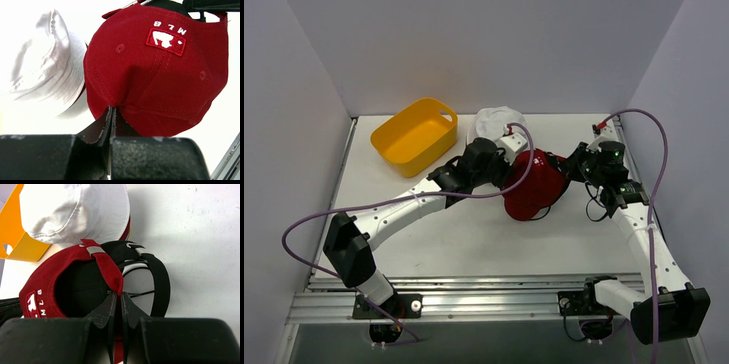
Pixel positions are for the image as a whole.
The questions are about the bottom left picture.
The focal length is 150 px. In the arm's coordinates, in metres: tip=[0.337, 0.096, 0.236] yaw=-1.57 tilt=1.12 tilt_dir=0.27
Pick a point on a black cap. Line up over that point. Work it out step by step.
Black cap: pixel (157, 278)
Where the gripper would land: (116, 292)
Gap right in the picture: about 0.035 m
Gap up in the picture: about 0.016 m
Picture right, in the arm's axes = (cos(yaw), sin(yaw)) = (cos(-1.57), sin(-1.57)) = (0.001, -1.000)
Picture up, in the arm's axes = (-sin(yaw), cos(yaw)) = (1.000, 0.001)
Move = gap right * picture right + gap up * picture up = 0.035 * (0.001, -1.000) + 0.016 * (1.000, 0.001) = (0.016, -0.035) m
Target = tip + move = (0.337, 0.096) + (0.016, -0.035) = (0.353, 0.061) m
Length of the move = sqrt(0.016^2 + (-0.035)^2) = 0.038 m
Lined up to begin with (within 0.02 m)? 0.038 >= 0.02, so no
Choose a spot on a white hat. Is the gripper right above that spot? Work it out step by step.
White hat: pixel (75, 210)
Where the gripper would land: (116, 292)
Gap right in the picture: about -0.095 m
Gap up in the picture: about 0.137 m
Picture right, in the arm's axes = (cos(yaw), sin(yaw)) = (cos(-1.57), sin(-1.57)) = (0.001, -1.000)
Picture up, in the arm's axes = (-sin(yaw), cos(yaw)) = (1.000, 0.001)
Move = gap right * picture right + gap up * picture up = -0.095 * (0.001, -1.000) + 0.137 * (1.000, 0.001) = (0.137, 0.095) m
Target = tip + move = (0.337, 0.096) + (0.137, 0.095) = (0.474, 0.191) m
Length of the move = sqrt(0.137^2 + 0.095^2) = 0.167 m
Lined up (within 0.02 m)? 0.167 >= 0.02, so no
